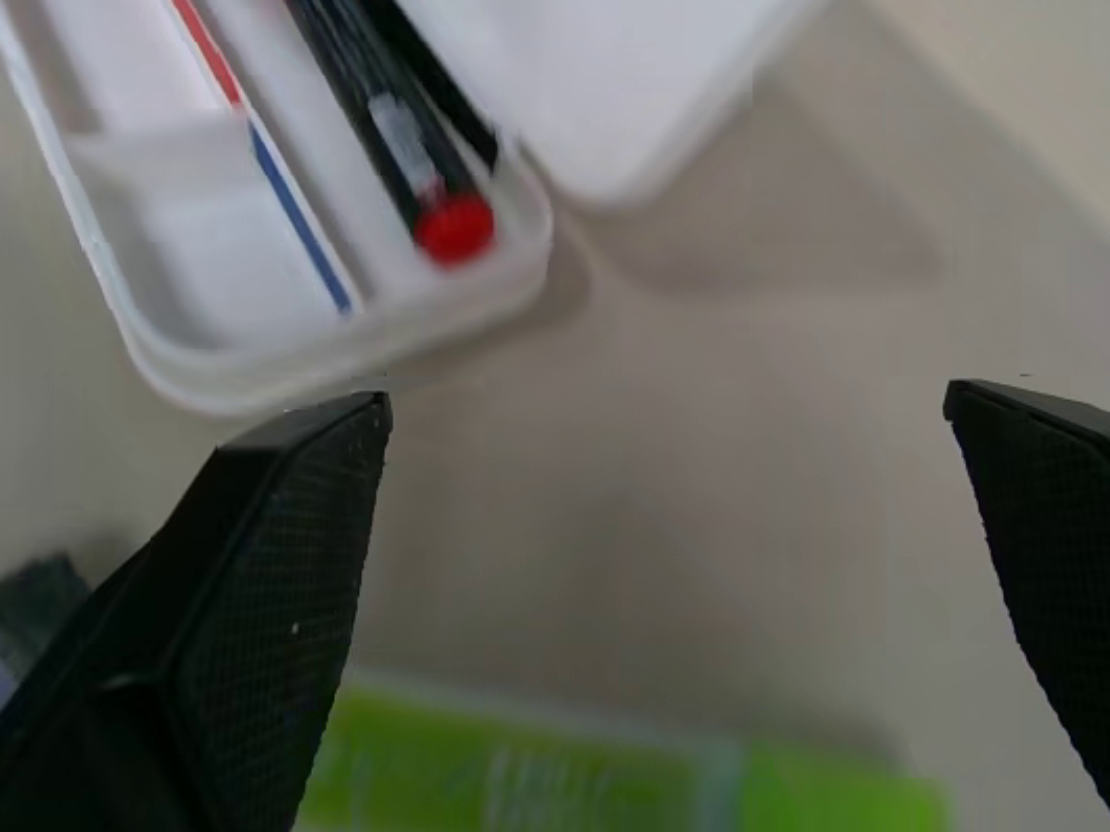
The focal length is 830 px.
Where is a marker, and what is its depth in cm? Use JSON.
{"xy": [417, 159], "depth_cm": 18.7}
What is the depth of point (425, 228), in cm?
18.2
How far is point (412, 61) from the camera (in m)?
0.22
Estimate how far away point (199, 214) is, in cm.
19.2
